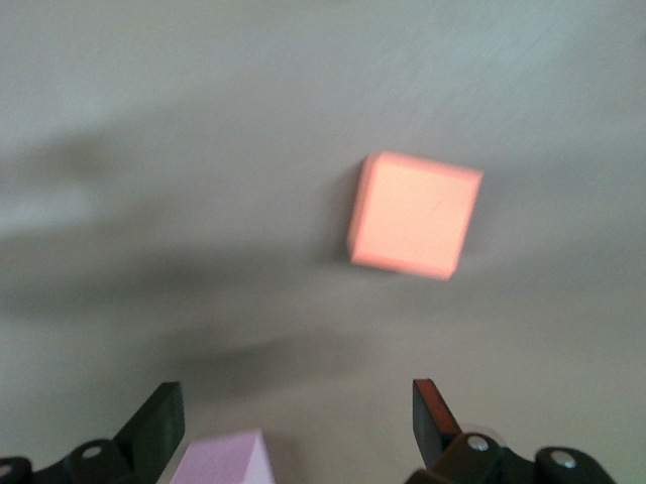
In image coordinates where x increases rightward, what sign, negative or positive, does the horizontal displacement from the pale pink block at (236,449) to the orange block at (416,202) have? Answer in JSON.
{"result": "positive"}
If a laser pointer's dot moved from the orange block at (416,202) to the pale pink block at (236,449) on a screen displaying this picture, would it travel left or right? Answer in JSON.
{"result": "left"}
